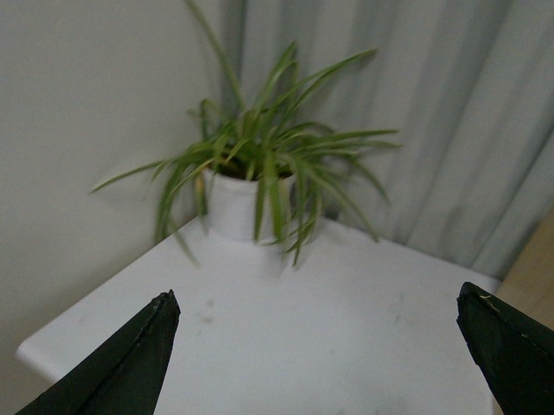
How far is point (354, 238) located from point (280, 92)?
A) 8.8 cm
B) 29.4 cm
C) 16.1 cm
B) 29.4 cm

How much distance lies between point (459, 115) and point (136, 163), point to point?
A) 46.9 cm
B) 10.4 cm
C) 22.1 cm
A) 46.9 cm

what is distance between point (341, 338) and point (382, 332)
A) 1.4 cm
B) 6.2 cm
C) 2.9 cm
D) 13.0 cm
B) 6.2 cm

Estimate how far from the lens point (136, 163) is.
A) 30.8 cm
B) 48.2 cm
B) 48.2 cm

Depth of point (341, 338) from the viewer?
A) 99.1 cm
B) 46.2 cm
B) 46.2 cm

